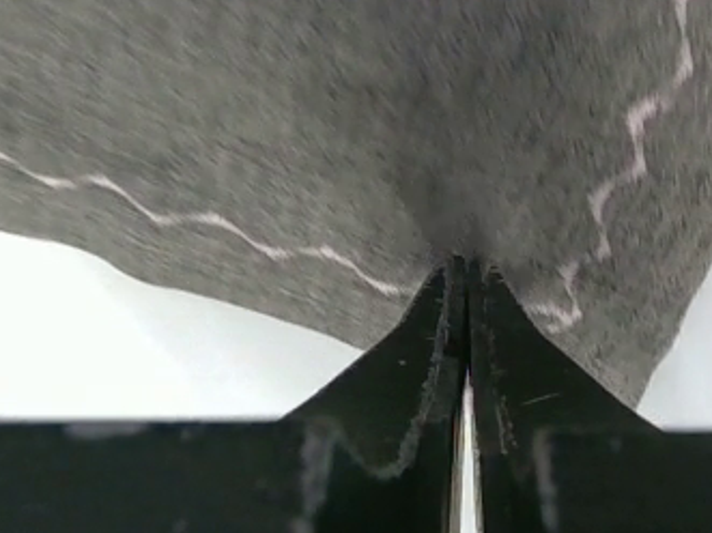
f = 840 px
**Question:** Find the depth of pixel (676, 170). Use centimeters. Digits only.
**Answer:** 13.5

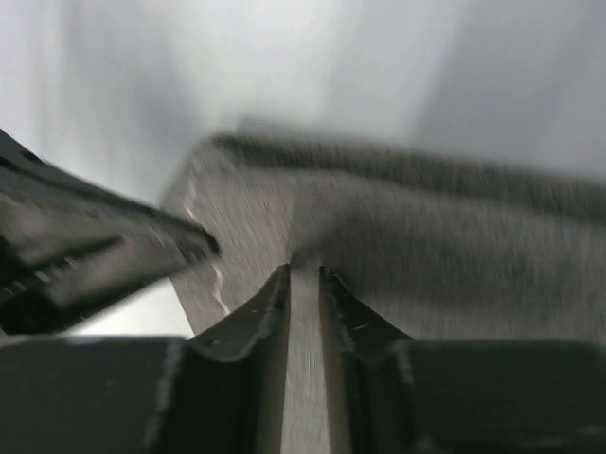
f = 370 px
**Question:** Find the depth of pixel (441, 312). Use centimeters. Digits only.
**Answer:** 13.1

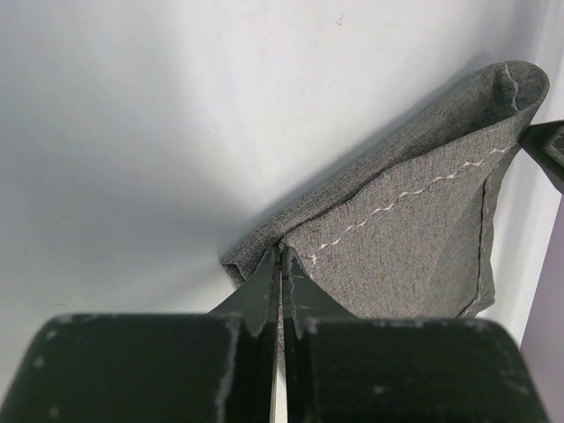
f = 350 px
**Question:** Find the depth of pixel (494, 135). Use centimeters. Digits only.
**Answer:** 22.1

